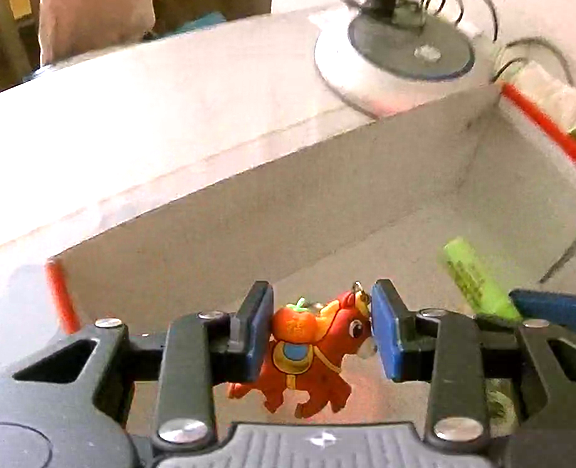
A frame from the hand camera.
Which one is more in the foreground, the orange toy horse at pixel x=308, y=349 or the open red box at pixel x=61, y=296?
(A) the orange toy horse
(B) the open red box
A

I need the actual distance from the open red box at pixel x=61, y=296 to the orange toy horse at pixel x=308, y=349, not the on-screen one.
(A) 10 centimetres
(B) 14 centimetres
A

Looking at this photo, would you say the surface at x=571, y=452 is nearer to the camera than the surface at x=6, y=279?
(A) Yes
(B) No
A

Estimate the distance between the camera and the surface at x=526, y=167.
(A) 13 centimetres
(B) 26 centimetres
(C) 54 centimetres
B

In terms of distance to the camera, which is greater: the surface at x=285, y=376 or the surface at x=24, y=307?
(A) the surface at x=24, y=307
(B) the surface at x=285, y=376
A

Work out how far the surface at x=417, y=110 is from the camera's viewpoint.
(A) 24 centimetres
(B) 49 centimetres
A

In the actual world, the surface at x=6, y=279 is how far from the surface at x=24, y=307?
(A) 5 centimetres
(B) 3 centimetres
B

